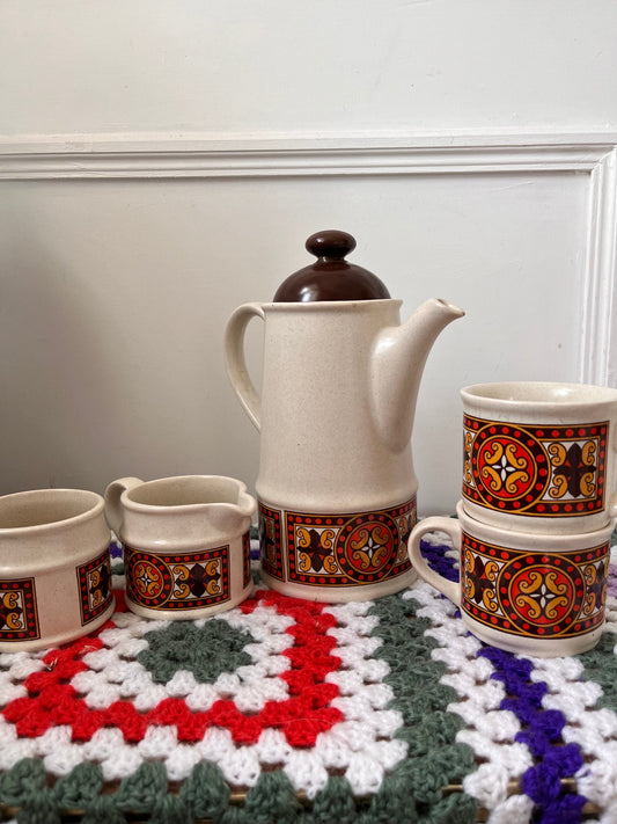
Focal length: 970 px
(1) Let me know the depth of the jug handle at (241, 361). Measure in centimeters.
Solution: Approximately 66.2 cm.
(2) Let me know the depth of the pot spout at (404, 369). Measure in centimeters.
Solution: Approximately 58.6 cm.
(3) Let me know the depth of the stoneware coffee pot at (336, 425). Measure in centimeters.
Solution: Approximately 59.1 cm.
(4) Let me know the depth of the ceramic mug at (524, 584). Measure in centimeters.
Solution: Approximately 52.6 cm.
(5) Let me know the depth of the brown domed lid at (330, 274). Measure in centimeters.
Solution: Approximately 59.6 cm.
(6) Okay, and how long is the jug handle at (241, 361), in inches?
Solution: Approximately 3.3 in.
